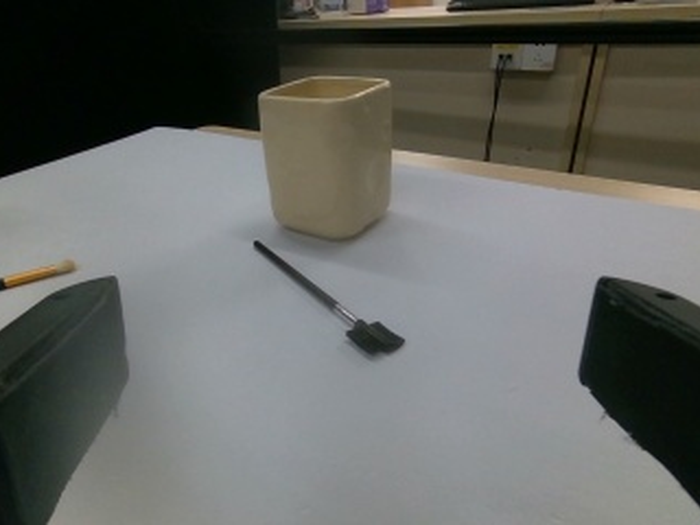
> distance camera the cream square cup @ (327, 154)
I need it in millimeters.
333mm
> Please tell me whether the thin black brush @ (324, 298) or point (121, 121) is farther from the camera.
point (121, 121)
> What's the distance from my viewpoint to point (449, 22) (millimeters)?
1176mm
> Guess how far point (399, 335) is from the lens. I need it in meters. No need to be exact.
0.27m
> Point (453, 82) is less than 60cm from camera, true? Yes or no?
no
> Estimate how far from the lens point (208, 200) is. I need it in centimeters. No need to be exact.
46cm
